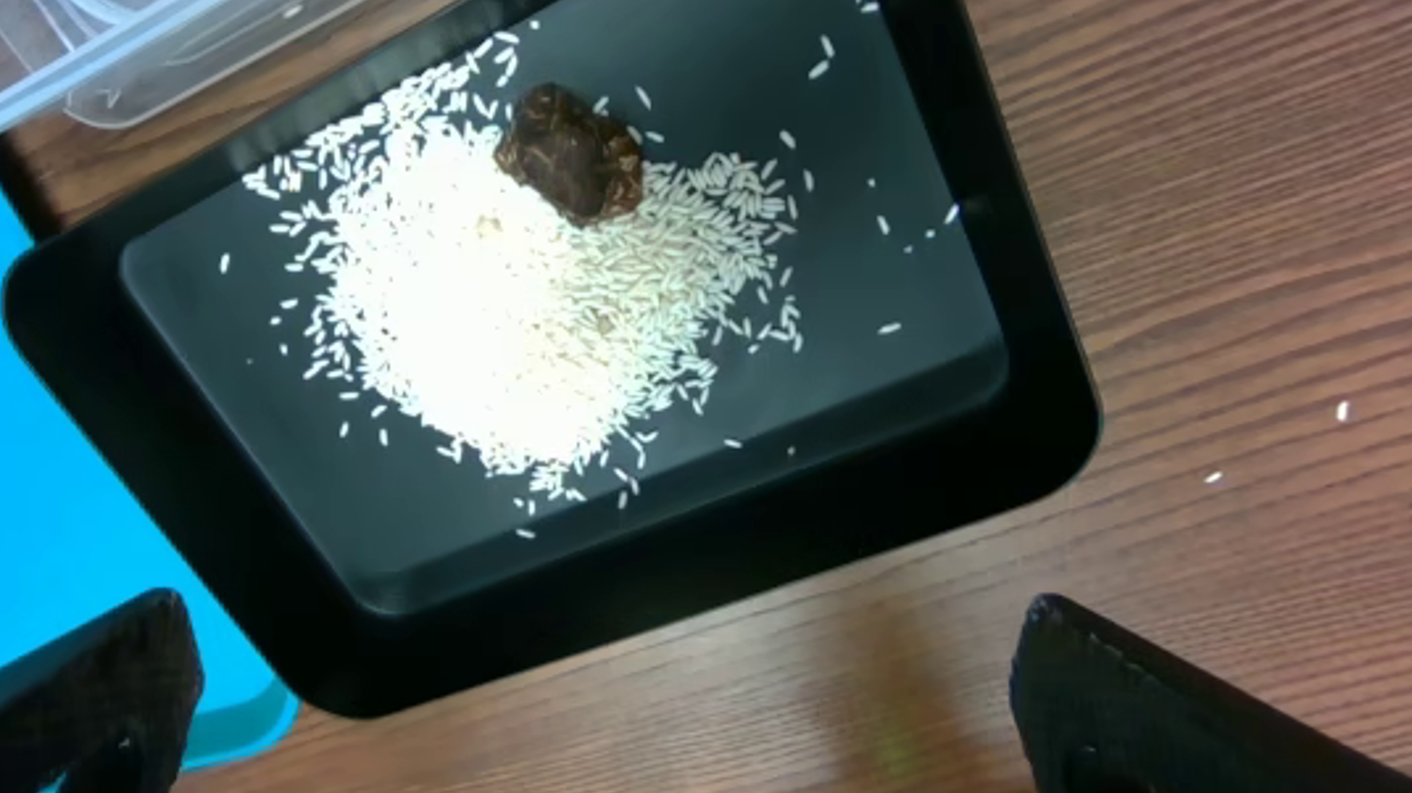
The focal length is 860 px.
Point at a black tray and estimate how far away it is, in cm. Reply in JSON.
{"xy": [393, 601], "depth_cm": 32.5}
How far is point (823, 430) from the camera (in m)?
0.280
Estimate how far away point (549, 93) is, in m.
0.239
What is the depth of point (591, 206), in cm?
23.6
